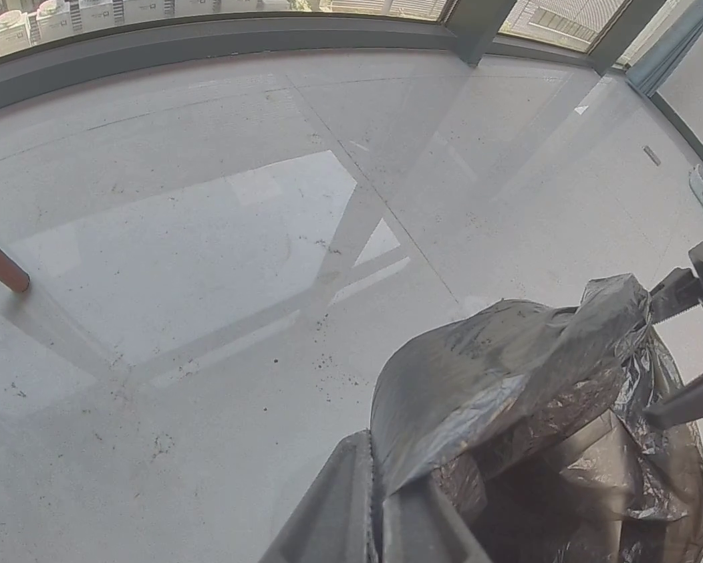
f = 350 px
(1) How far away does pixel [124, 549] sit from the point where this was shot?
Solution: Maybe 26.4 cm.
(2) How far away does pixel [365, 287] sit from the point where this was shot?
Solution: Maybe 48.5 cm.
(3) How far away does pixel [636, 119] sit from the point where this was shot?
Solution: Maybe 149.1 cm.
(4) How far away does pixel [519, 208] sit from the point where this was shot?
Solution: Maybe 68.3 cm.
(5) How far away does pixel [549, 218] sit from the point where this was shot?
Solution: Maybe 70.8 cm.
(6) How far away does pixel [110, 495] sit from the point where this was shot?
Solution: Maybe 28.4 cm.
